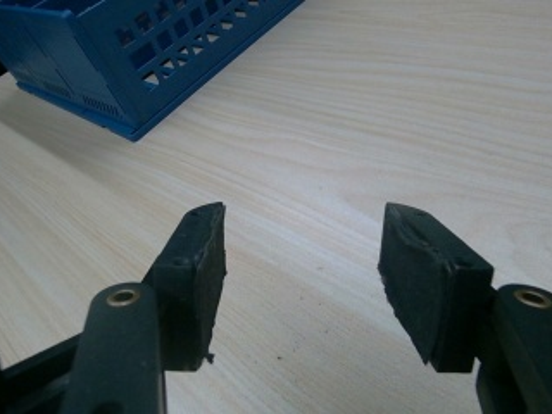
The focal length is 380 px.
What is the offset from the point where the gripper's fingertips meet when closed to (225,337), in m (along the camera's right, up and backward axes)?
(-0.029, -0.051, -0.052)

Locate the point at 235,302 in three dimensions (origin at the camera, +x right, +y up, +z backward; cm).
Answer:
(-1.9, -4.5, -17.4)

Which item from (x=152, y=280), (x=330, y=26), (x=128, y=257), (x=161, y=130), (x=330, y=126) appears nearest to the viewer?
(x=152, y=280)

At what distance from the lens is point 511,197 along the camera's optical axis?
0.174m

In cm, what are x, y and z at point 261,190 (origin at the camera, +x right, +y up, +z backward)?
(-0.9, 0.9, -21.7)

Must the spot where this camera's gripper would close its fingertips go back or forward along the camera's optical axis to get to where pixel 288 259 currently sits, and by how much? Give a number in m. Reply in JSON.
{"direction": "forward", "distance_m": 0.070}

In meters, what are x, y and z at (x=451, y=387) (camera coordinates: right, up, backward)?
(0.062, -0.063, -0.132)

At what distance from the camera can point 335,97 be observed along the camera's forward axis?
25.8cm

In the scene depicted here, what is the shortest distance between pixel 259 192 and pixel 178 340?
148 millimetres

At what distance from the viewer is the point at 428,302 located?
0.239 feet

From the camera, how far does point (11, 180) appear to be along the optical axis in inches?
11.54

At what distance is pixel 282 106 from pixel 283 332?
6.46 inches

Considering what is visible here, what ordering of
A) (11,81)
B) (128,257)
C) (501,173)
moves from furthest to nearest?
(11,81) > (128,257) > (501,173)

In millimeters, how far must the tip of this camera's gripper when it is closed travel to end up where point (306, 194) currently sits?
96

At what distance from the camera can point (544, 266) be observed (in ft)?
0.494

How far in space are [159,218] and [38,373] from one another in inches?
6.57

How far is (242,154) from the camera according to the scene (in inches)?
9.55

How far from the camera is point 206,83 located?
31.4cm

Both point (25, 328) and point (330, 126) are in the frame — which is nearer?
point (25, 328)

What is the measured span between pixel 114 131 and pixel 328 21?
0.207 m

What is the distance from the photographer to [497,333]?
6.4 centimetres

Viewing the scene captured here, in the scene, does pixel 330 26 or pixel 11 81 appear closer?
pixel 330 26

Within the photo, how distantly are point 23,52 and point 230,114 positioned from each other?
0.666ft

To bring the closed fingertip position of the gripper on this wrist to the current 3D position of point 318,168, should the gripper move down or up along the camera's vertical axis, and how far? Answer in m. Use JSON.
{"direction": "up", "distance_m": 0.029}

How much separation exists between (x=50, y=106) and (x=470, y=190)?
0.376 meters

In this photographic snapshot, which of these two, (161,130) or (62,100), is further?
(62,100)

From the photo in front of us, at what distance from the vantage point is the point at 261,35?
13.60 inches
